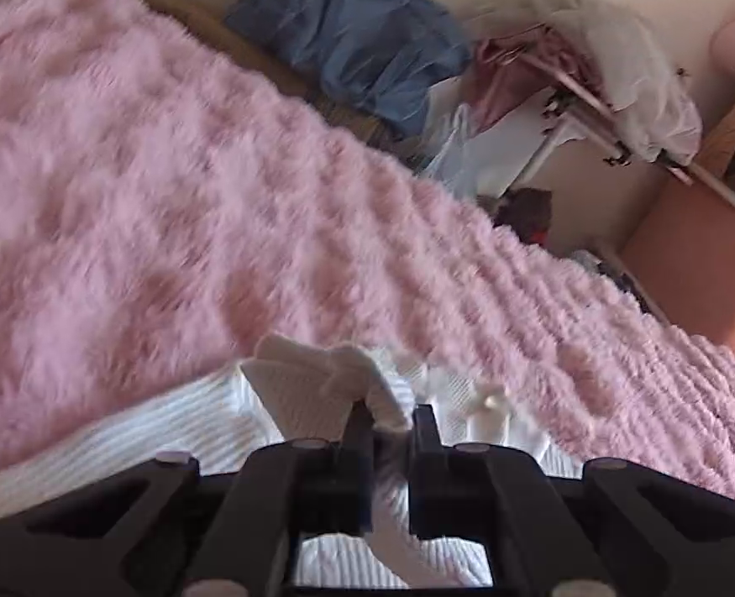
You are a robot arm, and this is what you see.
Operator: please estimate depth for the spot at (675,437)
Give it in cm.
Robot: 60.3
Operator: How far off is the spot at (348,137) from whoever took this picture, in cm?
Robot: 75.9
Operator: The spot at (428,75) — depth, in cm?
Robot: 135.7
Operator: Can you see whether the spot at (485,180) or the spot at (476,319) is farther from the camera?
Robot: spot at (485,180)
